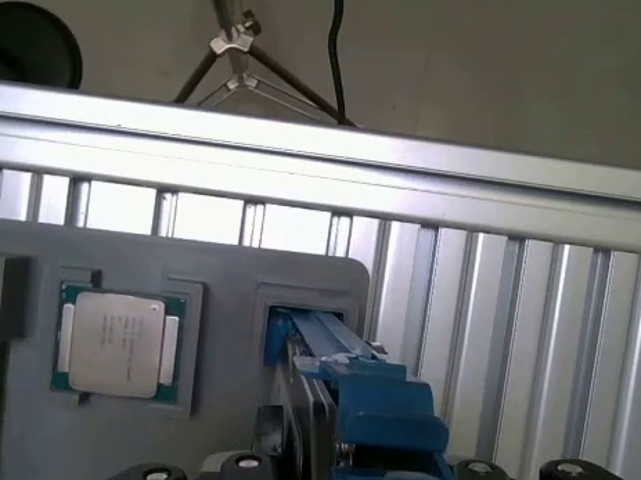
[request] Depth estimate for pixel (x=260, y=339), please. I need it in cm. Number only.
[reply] 23.7
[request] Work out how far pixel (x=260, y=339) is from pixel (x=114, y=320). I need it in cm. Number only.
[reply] 6.2
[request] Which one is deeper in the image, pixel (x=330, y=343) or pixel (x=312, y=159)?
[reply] pixel (x=312, y=159)
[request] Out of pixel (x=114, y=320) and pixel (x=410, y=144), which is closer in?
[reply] pixel (x=114, y=320)
